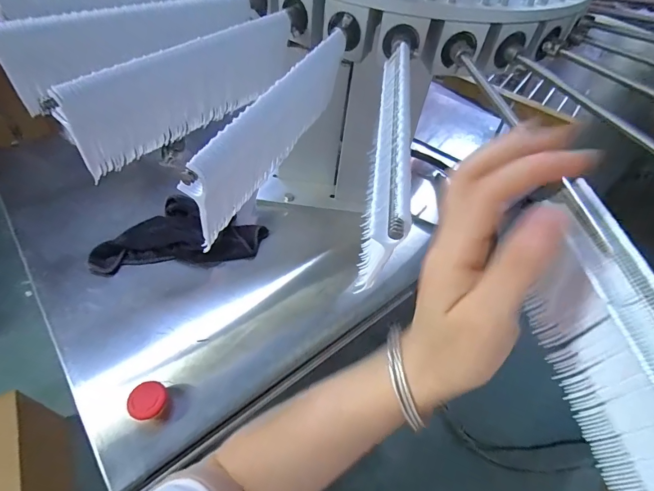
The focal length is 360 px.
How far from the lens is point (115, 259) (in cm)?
48.8

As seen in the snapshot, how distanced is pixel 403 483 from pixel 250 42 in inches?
50.71

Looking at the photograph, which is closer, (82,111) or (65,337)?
(82,111)

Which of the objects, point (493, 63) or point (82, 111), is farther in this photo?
point (493, 63)

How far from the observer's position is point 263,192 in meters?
0.607

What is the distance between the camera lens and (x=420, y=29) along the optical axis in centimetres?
30.6

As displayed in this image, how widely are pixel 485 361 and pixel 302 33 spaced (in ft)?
1.069

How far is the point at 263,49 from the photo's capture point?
324 mm

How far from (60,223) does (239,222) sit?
0.846 feet

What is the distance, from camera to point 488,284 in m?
0.165

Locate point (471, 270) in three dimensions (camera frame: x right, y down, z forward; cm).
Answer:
(7.0, 1.2, 17.2)

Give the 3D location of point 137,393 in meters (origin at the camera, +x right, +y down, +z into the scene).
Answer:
(-0.197, 0.153, 0.369)

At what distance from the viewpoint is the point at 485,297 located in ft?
0.538

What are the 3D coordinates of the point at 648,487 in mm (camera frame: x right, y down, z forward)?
(143, 107, 158)

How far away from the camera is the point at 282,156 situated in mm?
290

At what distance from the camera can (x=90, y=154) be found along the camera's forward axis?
0.806 feet

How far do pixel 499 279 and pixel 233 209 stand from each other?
0.170 meters

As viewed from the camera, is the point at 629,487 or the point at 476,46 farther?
the point at 476,46

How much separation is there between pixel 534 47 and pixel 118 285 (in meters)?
0.549

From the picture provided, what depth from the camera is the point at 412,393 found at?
7.96 inches

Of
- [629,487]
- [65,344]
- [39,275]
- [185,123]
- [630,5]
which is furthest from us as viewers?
[630,5]

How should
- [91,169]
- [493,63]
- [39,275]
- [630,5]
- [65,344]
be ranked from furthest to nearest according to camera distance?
1. [630,5]
2. [39,275]
3. [65,344]
4. [493,63]
5. [91,169]

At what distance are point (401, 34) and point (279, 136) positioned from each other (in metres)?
0.149
